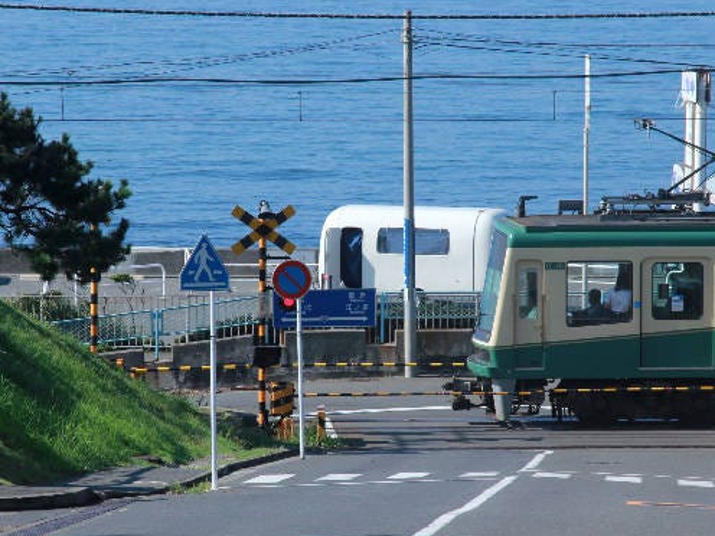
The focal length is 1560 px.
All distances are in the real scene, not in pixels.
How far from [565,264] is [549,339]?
136 centimetres

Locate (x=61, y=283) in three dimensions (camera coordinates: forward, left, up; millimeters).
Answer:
(47709, 9072, -463)

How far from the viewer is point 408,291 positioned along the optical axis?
120ft

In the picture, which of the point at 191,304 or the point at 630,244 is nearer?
the point at 630,244

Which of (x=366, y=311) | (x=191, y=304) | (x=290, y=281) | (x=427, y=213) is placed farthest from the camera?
(x=427, y=213)

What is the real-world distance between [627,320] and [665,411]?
1950 mm

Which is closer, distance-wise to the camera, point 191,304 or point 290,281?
point 290,281

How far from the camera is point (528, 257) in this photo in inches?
1082

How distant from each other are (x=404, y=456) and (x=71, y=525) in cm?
1031

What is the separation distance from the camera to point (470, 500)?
16.9 metres

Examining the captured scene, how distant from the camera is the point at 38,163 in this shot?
30627 mm

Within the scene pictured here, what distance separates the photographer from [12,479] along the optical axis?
18.3 m

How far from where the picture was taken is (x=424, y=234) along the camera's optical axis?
4392cm

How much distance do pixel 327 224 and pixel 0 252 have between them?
17777mm

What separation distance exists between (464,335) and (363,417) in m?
7.86

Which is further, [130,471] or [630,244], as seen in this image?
[630,244]

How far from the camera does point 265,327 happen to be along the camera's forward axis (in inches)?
1421

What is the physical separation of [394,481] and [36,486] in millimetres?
4547

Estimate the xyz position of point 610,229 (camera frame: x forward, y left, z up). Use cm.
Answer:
(2758, -446, 67)

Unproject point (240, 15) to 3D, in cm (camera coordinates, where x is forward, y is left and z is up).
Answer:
(2916, 219, 471)

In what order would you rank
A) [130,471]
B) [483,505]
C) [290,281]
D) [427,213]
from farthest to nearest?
[427,213] → [290,281] → [130,471] → [483,505]

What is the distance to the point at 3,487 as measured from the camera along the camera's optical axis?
16997mm

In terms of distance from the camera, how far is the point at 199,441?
24.4 meters
